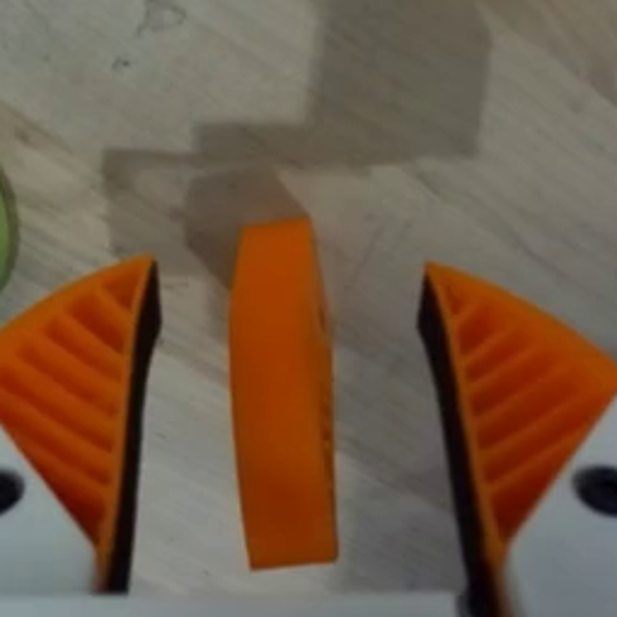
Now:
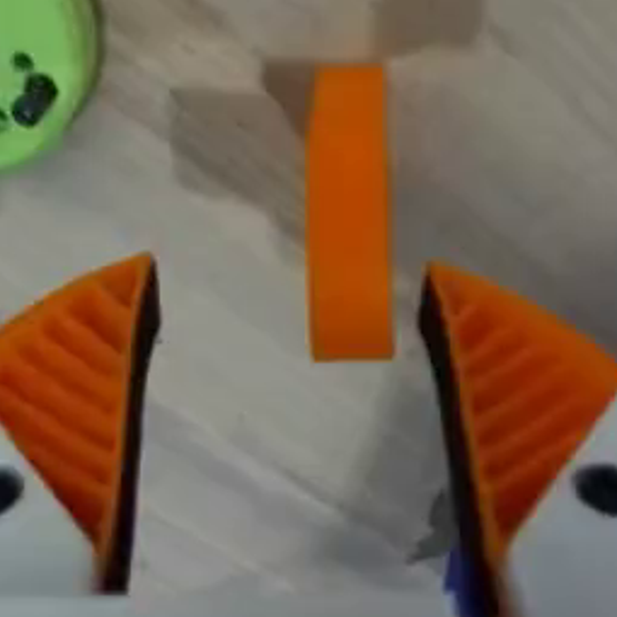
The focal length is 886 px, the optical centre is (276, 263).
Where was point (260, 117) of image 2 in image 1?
[185, 277]
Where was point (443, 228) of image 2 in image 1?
[394, 370]
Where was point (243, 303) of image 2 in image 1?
[194, 461]
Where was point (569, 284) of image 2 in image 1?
hidden
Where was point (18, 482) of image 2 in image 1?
on the gripper
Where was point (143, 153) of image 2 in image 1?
hidden
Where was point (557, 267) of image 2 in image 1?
hidden
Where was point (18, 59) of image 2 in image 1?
out of view
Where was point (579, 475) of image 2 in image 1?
on the gripper
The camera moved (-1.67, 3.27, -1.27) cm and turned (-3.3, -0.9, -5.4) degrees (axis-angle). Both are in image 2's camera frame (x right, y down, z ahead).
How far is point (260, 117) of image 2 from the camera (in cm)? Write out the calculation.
Match in image 1: (185, 277)
Lens distortion: small
With the camera's turn undone = (185, 277) rotated by (3.3, 0.9, 5.4) degrees = (200, 218)
Disparity in y = 218 - 117 = 101 px
Pixels from centre = 218 - 263 = -45 px
Depth = (focal length · move down - pixels from centre · move ahead) / disparity = (886 · 3.27 - (-45) · (-1.27)) / 101 = (2897.22 - 57.15) / 101 = 2840.07 / 101 = 28.1 cm
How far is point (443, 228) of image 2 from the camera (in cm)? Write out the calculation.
Match in image 1: (394, 370)
Lens distortion: small
With the camera's turn undone = (394, 370) rotated by (3.3, 0.9, 5.4) degrees = (399, 330)
Disparity in y = 330 - 228 = 102 px
Pixels from centre = 330 - 263 = 67 px
Depth = (focal length · move down - pixels from centre · move ahead) / disparity = (886 · 3.27 - 67 · (-1.27)) / 102 = (2897.22 - (-85.09)) / 102 = 2982.31 / 102 = 29.2 cm
